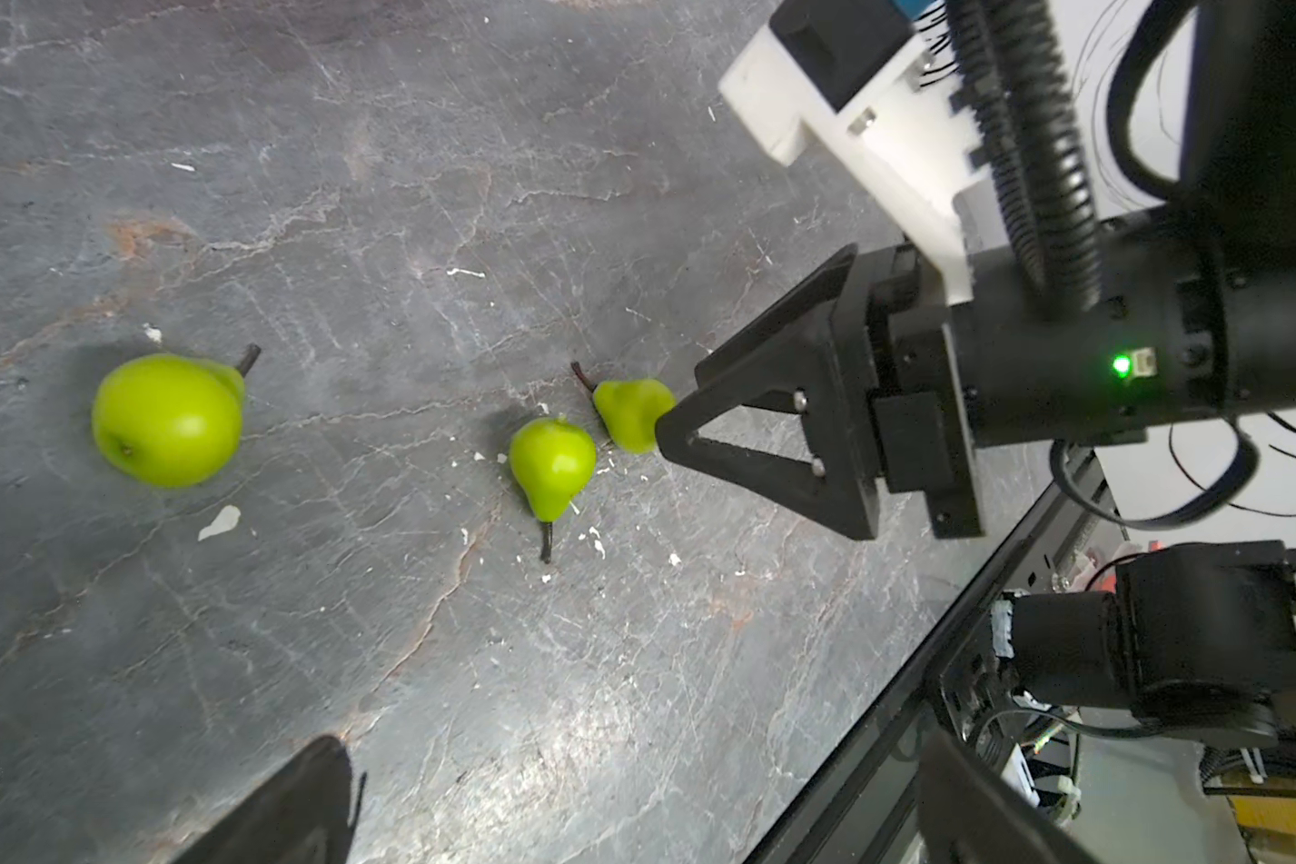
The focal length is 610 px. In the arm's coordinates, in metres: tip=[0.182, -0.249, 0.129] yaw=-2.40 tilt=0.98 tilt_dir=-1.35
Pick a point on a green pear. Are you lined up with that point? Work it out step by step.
Green pear: at (549, 444)
Spot straight below the gripper: (390, 709)
Gap right in the picture: about 0.036 m
Gap up in the picture: about 0.078 m
Picture right, in the arm's axes = (cos(yaw), sin(yaw)) = (cos(-2.40), sin(-2.40)) = (-0.737, -0.675)
Picture up, in the arm's axes = (-sin(yaw), cos(yaw)) = (0.675, -0.737)
Move = gap right * picture right + gap up * picture up = 0.036 * (-0.737, -0.675) + 0.078 * (0.675, -0.737) = (0.026, -0.082) m
New position = tip + move = (0.182, -0.249) + (0.026, -0.082) = (0.208, -0.331) m
Length of the move = sqrt(0.026^2 + (-0.082)^2) = 0.086 m
Lined up (within 0.02 m)? 0.086 >= 0.02, so no
